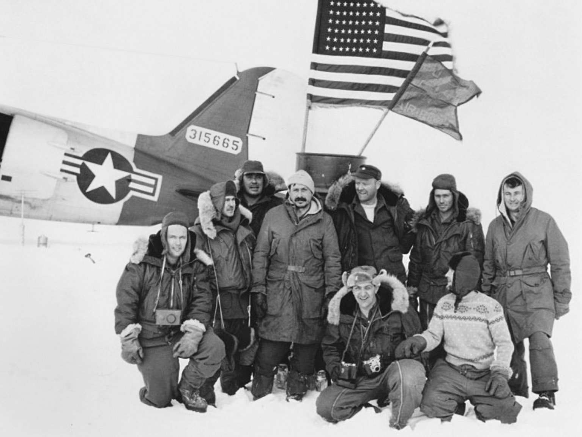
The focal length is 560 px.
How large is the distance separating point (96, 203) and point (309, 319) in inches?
207

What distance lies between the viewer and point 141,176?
825cm

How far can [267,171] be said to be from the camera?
4.67m

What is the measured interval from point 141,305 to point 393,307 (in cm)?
165

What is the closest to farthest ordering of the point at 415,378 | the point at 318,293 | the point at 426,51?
the point at 415,378 → the point at 318,293 → the point at 426,51

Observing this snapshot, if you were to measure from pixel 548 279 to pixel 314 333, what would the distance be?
65.0 inches

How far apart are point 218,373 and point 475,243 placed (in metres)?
2.05

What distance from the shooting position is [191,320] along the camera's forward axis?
370 centimetres

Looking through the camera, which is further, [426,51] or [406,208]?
[426,51]

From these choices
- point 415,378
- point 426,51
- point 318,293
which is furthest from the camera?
point 426,51

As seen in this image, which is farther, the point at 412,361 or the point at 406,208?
the point at 406,208

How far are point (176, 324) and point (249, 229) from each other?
0.91 m

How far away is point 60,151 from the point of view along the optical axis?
26.8ft

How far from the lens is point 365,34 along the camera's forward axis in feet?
17.9

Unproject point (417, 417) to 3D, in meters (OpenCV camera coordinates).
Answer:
(0.79, 1.24, 3.52)

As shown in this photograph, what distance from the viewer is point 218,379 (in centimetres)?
429

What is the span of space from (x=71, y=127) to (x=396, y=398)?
21.8 ft

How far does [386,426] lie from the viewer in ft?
11.3

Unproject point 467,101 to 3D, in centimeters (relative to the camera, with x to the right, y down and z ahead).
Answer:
(163, -109, 523)

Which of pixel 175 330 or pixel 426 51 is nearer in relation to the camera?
pixel 175 330

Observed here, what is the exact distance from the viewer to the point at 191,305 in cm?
379

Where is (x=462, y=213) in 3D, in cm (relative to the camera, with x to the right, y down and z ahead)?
(126, -4, 415)

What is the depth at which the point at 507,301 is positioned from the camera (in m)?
3.87
